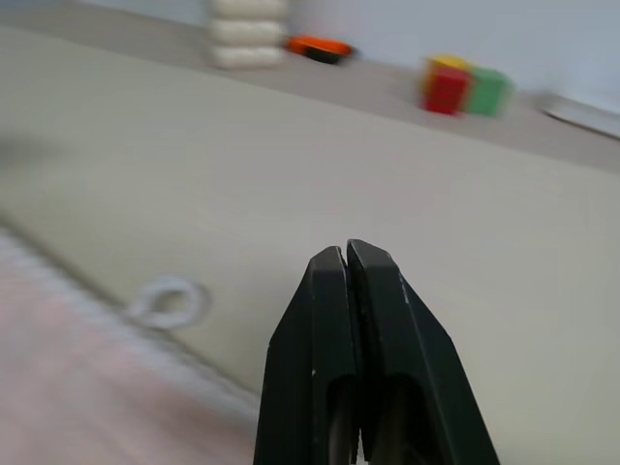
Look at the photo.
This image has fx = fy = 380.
Looking at this photo, what's the depth of pixel (106, 344), in cm?
16 cm
Taking pixel (384, 303) as the closer one, how much farther is pixel (162, 286), in cm?
11 cm
Distance of pixel (385, 301) from camera < 20 cm? Yes or no?
yes
How far apart are pixel (88, 335) and pixel (184, 354) in real space, point to point, in cm?
4 cm
What is the distance between the camera and pixel (88, 335), in cm?
16 cm
